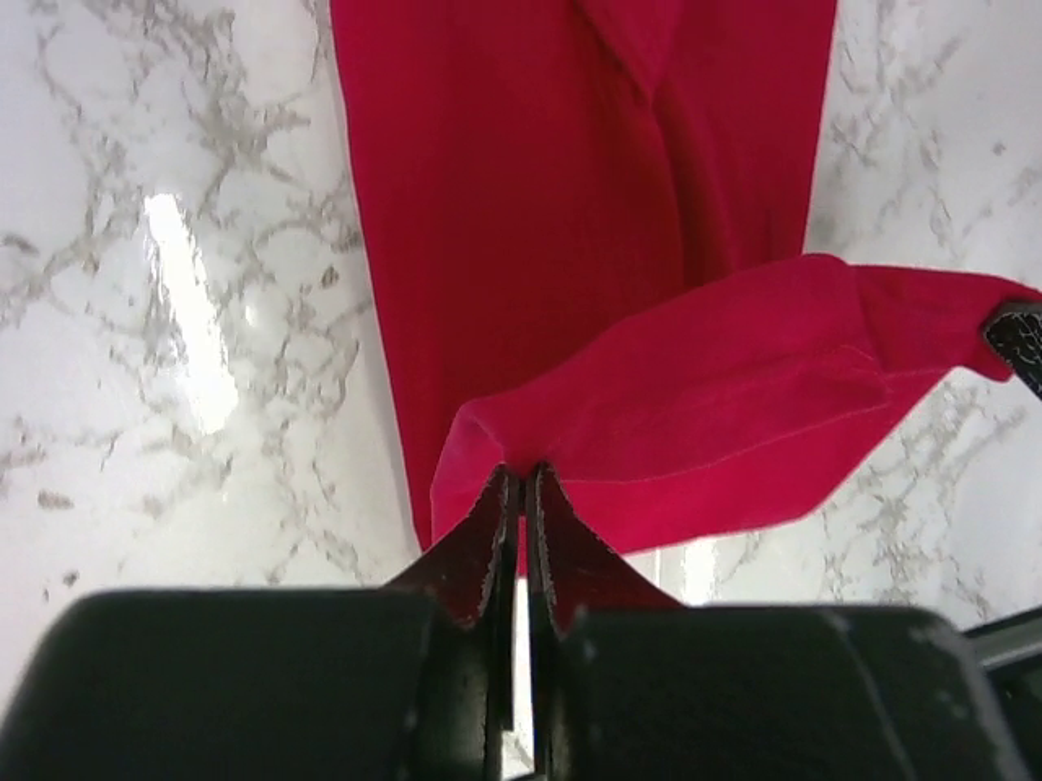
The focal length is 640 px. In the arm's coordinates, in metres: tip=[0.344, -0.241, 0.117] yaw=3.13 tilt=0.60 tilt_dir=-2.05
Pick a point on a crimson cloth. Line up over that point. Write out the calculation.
Crimson cloth: pixel (583, 170)
Where the gripper would land: (444, 352)
Error right in the image ~ 0.053 m
Error up in the image ~ 0.066 m
Image right, in the arm's axes = (cos(yaw), sin(yaw)) = (cos(3.13), sin(3.13)) = (-1.000, 0.012)
Image up, in the arm's axes = (-sin(yaw), cos(yaw)) = (-0.012, -1.000)
Move = error right * image right + error up * image up = 0.053 * (-1.000, 0.012) + 0.066 * (-0.012, -1.000) = (-0.054, -0.065) m
Goal = tip + move = (0.344, -0.241) + (-0.054, -0.065) = (0.290, -0.306) m
Length of the move = sqrt((-0.054)**2 + (-0.065)**2) = 0.085 m
Lined up before moving (within 0.02 m)? 0.085 >= 0.02, so no
